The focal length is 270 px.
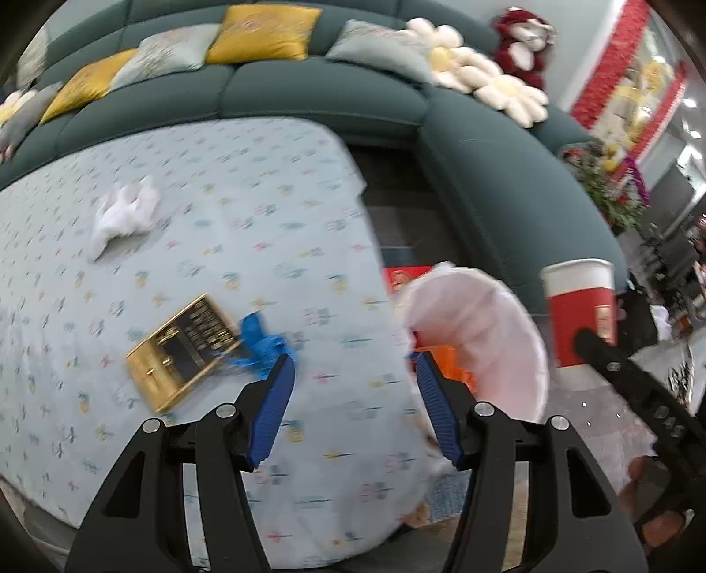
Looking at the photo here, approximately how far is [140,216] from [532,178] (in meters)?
0.866

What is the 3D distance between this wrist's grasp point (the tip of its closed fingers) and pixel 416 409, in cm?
10.7

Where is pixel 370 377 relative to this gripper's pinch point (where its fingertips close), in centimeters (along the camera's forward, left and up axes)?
(7.6, -1.4, -3.7)

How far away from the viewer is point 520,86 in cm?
97.6

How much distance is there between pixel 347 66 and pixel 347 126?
0.897 ft

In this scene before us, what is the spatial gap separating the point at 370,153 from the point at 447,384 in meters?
1.262

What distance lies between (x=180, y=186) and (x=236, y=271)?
160 millimetres

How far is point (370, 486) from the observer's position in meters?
0.161

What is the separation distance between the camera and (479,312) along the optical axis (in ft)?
1.278

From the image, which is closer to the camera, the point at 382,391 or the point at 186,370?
the point at 186,370

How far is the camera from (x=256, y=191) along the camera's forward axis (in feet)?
0.943

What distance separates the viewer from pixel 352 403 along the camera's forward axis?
19.3cm

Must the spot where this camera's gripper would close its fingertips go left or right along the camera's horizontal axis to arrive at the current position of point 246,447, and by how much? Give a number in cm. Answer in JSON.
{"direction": "left", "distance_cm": 2.9}

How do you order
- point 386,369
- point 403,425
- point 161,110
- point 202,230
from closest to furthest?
point 403,425 → point 386,369 → point 202,230 → point 161,110

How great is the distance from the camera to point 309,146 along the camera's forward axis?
36.1 centimetres

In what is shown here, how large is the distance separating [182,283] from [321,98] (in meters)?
0.759

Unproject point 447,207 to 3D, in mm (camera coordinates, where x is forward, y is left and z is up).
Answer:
(793, -292, 248)

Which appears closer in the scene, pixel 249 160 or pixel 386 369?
pixel 386 369

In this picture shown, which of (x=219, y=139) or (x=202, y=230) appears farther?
(x=219, y=139)

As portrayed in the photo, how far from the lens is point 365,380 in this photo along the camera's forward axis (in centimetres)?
20.4

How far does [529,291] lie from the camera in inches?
18.88

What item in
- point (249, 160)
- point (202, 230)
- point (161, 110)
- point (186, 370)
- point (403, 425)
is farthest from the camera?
point (161, 110)

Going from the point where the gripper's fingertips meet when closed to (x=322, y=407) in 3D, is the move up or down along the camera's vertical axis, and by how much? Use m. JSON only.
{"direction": "down", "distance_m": 0.055}

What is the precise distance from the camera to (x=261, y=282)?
0.754 ft

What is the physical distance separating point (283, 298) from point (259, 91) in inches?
29.76

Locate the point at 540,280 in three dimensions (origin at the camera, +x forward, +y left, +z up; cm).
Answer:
(46.6, -38.6, 1.3)

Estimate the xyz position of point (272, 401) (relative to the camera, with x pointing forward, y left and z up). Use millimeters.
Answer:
(85, 28, -40)
